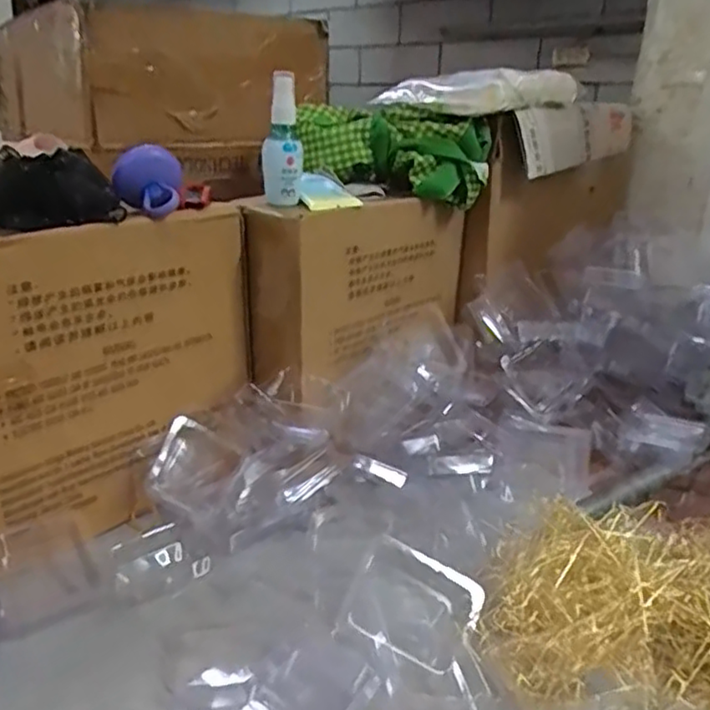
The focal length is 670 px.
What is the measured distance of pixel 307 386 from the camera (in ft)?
2.183

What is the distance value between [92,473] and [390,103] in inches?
19.86

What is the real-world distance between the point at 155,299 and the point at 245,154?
0.344 metres

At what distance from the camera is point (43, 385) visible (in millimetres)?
534

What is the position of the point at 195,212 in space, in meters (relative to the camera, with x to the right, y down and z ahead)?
(-0.144, -0.129, 0.608)

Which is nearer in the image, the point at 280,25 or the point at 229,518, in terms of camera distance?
the point at 229,518

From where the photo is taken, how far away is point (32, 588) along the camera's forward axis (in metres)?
0.549

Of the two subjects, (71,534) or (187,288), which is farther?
(187,288)

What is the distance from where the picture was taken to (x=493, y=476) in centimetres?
65.6

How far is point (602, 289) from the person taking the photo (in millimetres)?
814

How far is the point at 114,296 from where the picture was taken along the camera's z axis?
56.1 centimetres

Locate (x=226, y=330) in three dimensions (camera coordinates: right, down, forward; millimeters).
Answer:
(-125, -24, 654)

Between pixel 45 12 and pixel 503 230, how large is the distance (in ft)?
1.964

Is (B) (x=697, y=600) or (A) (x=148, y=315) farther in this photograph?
(A) (x=148, y=315)

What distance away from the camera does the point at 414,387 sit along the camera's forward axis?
0.684m

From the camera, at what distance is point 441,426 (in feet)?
2.247

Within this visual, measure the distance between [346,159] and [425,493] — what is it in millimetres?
379

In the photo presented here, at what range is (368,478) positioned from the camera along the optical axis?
66.5 cm

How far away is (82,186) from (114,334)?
12.8 centimetres

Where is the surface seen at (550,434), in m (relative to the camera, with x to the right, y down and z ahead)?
(0.200, 0.081, 0.683)

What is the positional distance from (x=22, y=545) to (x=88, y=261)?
0.780ft

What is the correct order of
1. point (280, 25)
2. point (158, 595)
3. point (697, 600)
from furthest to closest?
1. point (280, 25)
2. point (158, 595)
3. point (697, 600)

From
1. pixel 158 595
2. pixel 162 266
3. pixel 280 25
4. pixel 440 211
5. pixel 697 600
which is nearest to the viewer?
pixel 697 600
